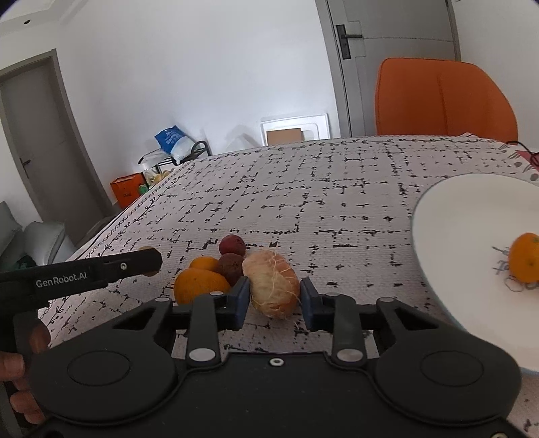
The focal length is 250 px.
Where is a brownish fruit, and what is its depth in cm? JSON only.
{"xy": [231, 244], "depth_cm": 22.0}
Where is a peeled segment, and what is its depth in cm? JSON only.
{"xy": [274, 282], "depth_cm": 13.0}
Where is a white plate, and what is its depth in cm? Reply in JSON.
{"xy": [467, 216], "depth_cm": 17.7}
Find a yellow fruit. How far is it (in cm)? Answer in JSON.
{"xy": [193, 282], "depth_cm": 16.7}
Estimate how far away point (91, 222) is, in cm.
220.9
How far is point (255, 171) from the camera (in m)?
0.39
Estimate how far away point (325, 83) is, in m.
1.42
